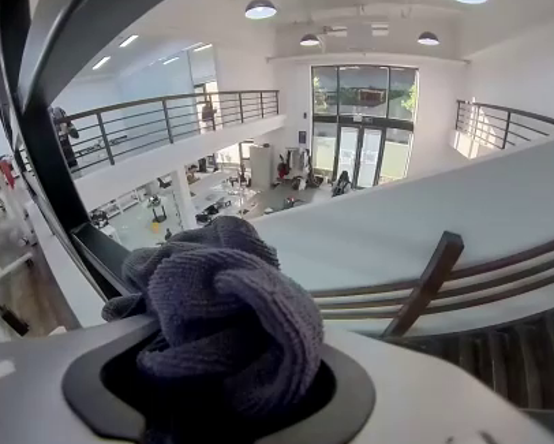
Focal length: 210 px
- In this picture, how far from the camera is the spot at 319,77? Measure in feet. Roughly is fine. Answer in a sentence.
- Seen from the camera, the spot at 319,77 lies at a depth of 16ft.
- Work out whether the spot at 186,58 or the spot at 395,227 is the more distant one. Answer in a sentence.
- From the camera's viewpoint, the farther of the spot at 186,58 and the spot at 395,227 is the spot at 186,58.
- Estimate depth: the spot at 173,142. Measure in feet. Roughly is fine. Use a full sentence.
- The distance between the camera and the spot at 173,142 comes out to 8ft.
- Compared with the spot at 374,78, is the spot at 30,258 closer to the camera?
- Yes.
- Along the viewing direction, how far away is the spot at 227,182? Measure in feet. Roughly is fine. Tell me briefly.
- The depth of the spot at 227,182 is 14ft.
